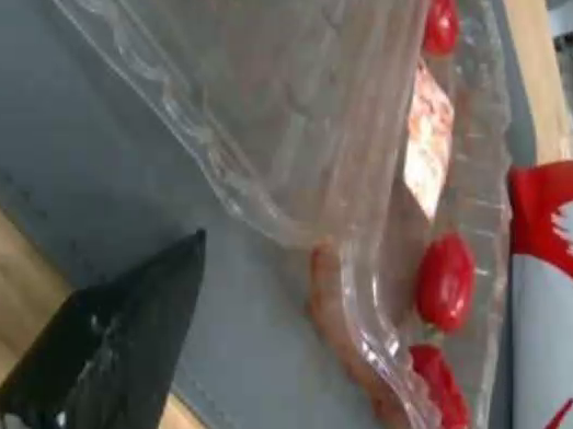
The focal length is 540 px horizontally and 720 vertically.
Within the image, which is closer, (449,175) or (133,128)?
(133,128)

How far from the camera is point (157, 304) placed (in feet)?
0.34

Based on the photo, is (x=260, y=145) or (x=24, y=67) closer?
(x=24, y=67)

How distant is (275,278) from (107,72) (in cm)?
6.0

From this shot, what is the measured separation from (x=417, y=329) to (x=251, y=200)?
0.291 feet

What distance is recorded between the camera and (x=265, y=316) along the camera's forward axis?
0.487 feet

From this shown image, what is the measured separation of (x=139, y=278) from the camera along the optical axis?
0.338 feet

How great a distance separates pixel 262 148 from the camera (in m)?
0.15

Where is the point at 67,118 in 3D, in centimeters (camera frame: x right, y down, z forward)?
(-4.1, -1.3, 11.0)

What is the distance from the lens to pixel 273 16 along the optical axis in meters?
0.17

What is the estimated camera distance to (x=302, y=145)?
16.9 cm

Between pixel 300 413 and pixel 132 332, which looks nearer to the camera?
pixel 132 332

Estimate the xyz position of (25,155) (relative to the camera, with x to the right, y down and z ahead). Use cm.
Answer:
(-4.6, -0.8, 10.3)

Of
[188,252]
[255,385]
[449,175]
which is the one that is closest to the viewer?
[188,252]

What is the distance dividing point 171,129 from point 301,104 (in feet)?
0.18

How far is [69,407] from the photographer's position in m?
0.08

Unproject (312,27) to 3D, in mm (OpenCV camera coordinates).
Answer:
(10, -47, 183)

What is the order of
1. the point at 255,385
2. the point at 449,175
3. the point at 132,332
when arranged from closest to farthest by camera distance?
the point at 132,332, the point at 255,385, the point at 449,175

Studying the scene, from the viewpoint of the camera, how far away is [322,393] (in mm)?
165

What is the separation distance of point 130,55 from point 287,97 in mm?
55

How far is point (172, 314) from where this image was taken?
0.364 feet

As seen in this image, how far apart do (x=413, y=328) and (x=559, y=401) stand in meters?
0.15
